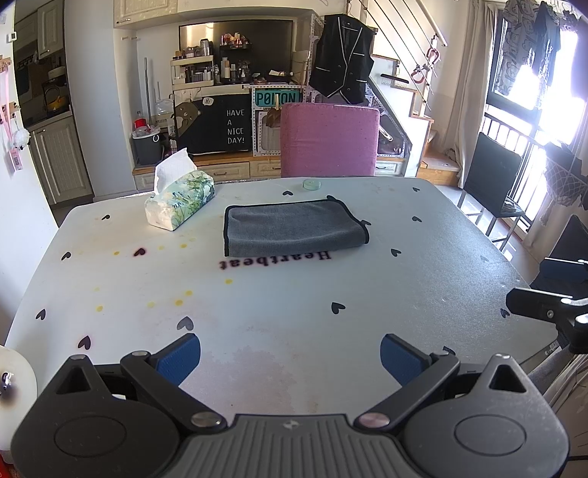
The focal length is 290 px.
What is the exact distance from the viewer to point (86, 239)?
1.899 feet

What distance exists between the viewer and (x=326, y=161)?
2.09 m

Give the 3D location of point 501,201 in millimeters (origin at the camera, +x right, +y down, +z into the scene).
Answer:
(1371, -287, 1514)

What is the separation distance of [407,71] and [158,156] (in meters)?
2.19

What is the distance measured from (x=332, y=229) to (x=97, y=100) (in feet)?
7.06

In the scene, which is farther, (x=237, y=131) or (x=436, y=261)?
(x=237, y=131)

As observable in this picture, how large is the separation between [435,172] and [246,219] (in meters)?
2.60

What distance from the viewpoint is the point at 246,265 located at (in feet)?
1.76

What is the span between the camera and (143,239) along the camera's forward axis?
1.927 feet

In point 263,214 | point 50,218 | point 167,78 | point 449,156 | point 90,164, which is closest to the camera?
point 263,214

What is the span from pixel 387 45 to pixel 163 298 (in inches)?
92.63

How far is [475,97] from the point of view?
2285 mm

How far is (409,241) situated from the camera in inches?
24.94

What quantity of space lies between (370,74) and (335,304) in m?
2.10

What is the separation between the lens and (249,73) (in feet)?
6.53

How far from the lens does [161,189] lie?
58.8 centimetres

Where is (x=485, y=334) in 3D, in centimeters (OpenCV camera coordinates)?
(36.5, 16.8, 42.5)

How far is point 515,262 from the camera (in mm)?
1842

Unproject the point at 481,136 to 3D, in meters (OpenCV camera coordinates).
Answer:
(1.262, -0.732, 1.538)

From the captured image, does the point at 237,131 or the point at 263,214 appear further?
the point at 237,131

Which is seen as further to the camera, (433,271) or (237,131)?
(237,131)

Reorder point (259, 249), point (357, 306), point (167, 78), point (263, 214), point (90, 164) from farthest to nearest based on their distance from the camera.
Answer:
point (167, 78) → point (90, 164) → point (263, 214) → point (259, 249) → point (357, 306)

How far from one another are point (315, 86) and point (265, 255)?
183.3 cm
